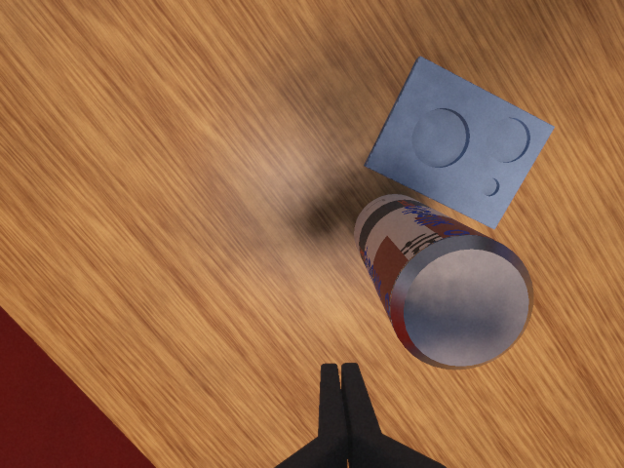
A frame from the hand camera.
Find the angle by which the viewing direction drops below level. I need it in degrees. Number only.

78

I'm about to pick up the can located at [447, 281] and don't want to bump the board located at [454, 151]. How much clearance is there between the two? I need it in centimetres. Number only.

0.5

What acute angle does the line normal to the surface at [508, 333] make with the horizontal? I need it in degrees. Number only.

90

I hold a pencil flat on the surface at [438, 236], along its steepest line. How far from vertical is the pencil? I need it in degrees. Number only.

1

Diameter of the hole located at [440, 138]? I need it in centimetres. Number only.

3.7

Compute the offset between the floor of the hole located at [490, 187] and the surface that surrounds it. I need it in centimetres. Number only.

0.4

